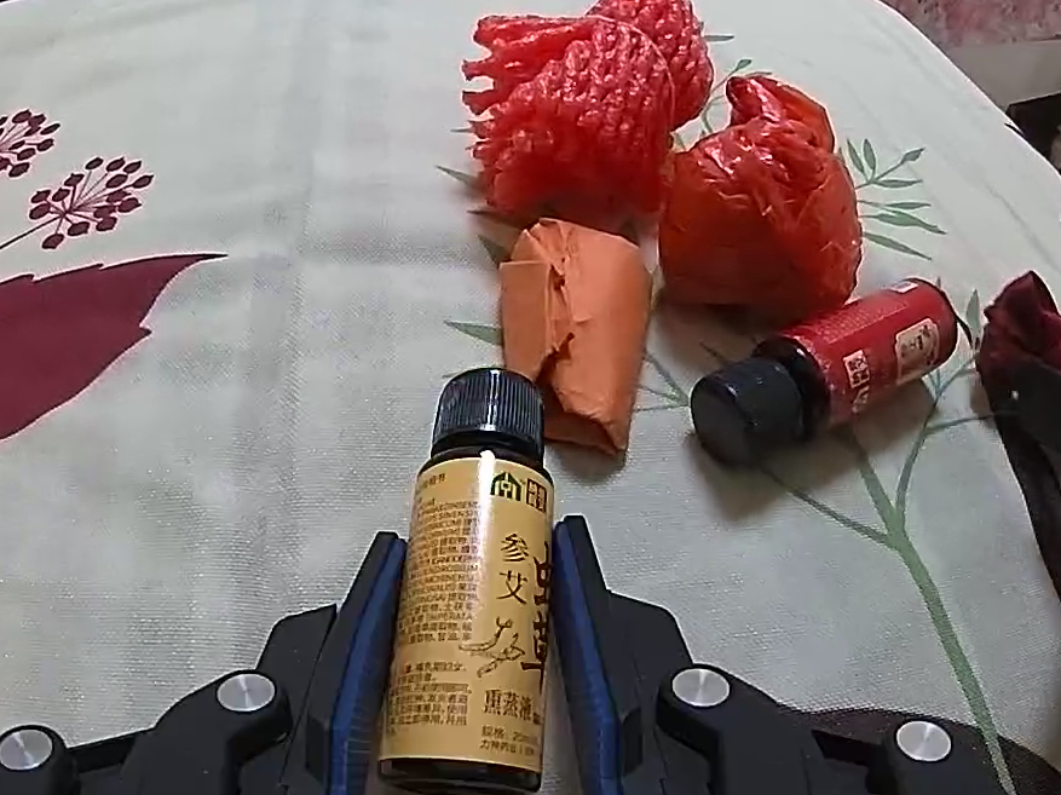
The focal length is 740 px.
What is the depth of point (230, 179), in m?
0.198
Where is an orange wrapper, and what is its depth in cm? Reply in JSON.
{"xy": [577, 288], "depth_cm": 15.1}
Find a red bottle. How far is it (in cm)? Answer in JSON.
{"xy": [826, 369], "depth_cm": 13.4}
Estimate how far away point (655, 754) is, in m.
0.070
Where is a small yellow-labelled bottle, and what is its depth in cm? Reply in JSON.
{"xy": [470, 638], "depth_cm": 9.7}
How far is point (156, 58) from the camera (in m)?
0.249
